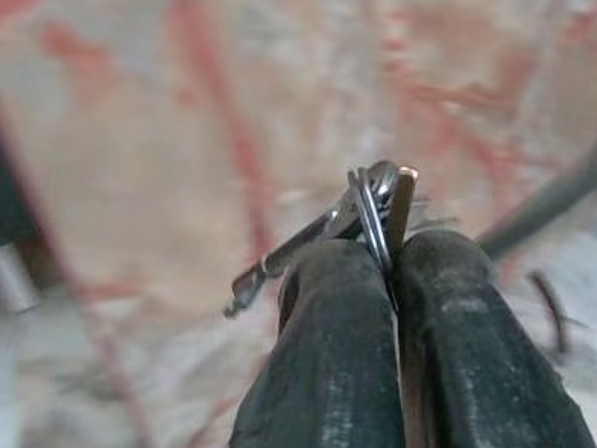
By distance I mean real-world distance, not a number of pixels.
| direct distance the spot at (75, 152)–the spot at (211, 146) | 9 cm. |
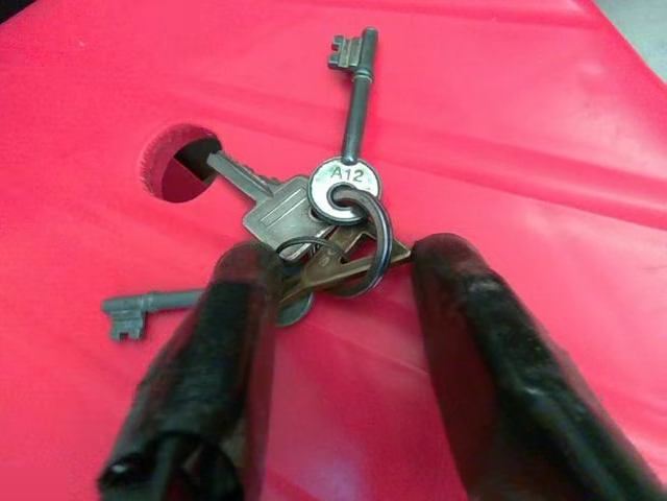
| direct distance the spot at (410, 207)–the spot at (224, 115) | 7 cm. |
